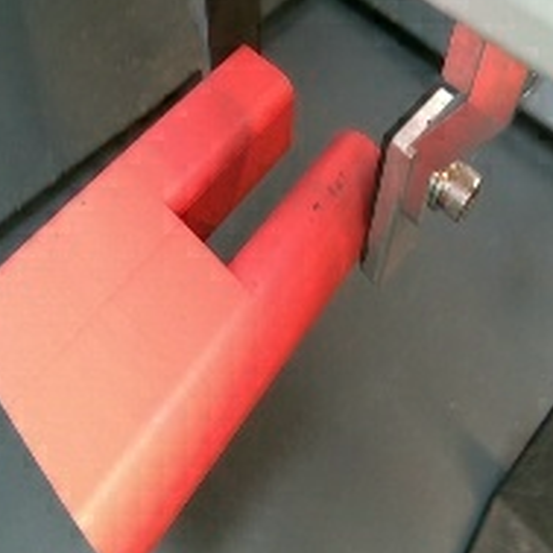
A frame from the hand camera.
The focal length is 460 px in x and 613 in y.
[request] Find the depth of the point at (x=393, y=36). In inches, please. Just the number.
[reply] 11.2
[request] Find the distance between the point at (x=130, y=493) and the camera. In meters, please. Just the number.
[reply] 0.096
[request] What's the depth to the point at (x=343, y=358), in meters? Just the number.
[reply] 0.192
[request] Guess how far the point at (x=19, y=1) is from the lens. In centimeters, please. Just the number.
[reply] 19.9
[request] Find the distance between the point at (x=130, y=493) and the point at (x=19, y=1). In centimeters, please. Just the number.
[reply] 18.3
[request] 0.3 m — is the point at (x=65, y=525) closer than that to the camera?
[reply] yes
